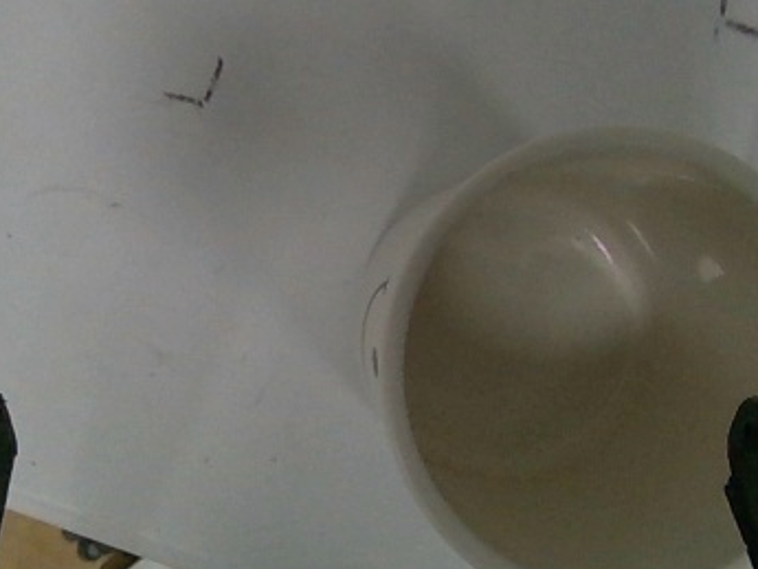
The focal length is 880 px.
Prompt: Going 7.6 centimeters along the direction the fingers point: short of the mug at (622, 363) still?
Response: Yes.

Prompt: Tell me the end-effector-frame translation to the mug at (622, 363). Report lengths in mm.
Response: 90 millimeters to the right, 89 millimeters down, 116 millimeters forward.

